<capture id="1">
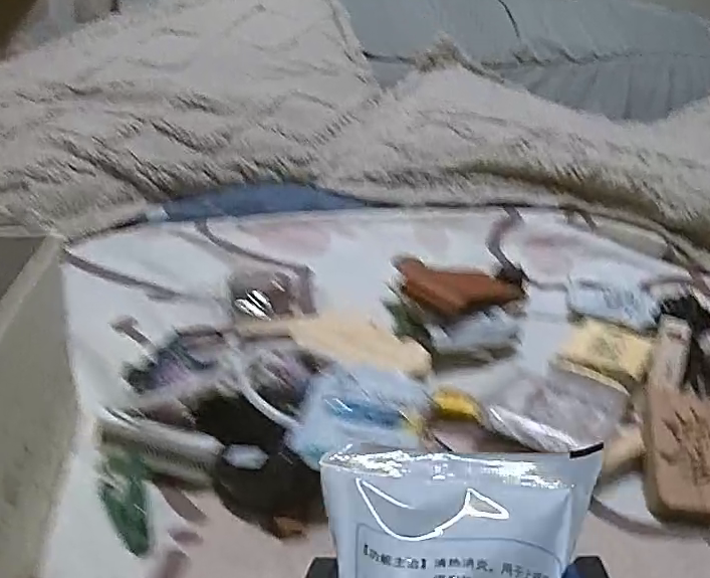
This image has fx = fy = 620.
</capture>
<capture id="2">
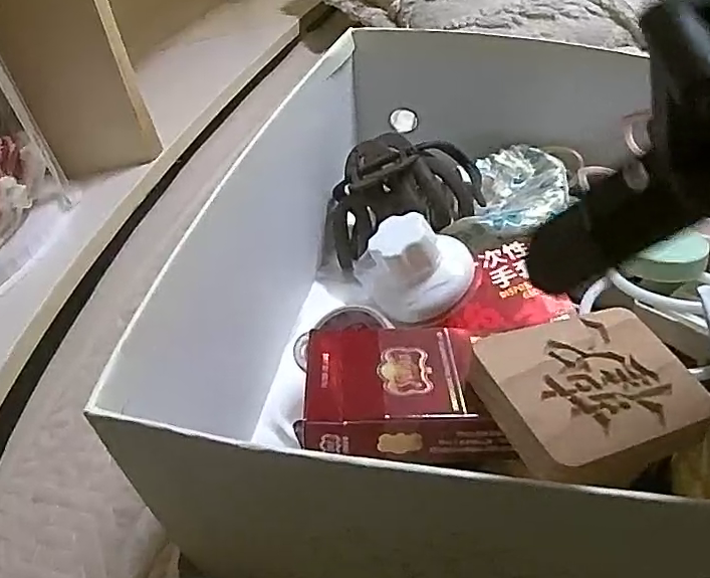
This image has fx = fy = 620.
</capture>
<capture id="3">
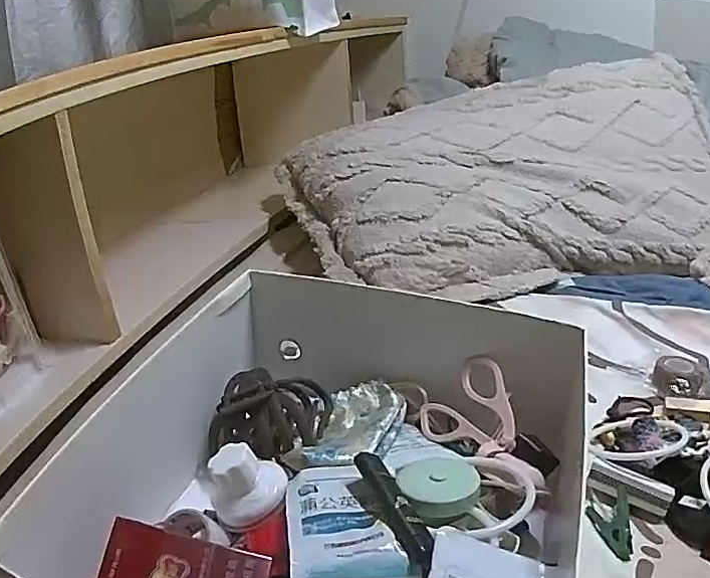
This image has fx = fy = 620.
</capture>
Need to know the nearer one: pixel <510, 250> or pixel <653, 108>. pixel <510, 250>
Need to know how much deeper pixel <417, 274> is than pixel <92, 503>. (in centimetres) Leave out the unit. 34.2
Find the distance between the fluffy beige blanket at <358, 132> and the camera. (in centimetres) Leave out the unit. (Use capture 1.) 71.4
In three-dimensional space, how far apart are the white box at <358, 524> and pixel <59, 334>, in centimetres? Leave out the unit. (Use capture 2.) 34.4
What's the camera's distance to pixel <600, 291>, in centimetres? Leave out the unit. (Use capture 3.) 69.5
